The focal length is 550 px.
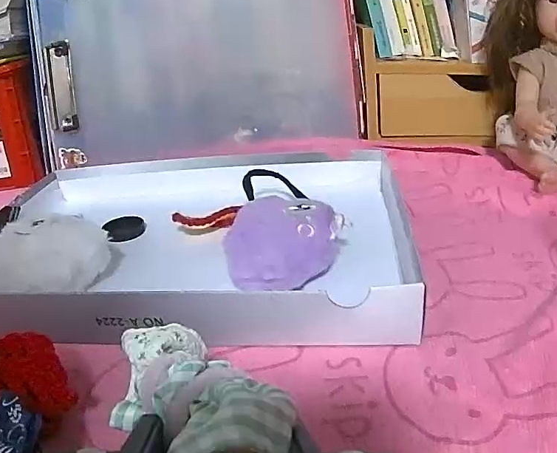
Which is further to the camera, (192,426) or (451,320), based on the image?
(451,320)

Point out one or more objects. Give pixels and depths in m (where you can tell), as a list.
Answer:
- shallow white box [168, 318]
- purple plush [279, 244]: 0.309 m

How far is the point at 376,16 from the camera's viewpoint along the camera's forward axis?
23.37 inches

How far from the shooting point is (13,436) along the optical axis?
15.9cm

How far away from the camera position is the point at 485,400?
226 millimetres

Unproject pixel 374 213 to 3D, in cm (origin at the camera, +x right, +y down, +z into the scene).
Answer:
(7.2, -1.1, 41.3)

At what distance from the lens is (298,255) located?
30.6 cm

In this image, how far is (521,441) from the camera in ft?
0.662

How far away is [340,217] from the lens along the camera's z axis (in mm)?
313

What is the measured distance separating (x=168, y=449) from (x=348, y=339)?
0.159m

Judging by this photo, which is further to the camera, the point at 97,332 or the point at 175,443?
the point at 97,332

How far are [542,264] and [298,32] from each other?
342 millimetres

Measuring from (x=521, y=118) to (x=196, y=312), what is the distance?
36.7 cm

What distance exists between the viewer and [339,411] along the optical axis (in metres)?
0.228

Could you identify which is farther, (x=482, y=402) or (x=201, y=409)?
(x=482, y=402)

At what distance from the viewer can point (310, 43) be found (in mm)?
550

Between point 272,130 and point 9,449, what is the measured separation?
463mm

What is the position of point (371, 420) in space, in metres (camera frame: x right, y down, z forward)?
(0.041, 0.081, 0.221)
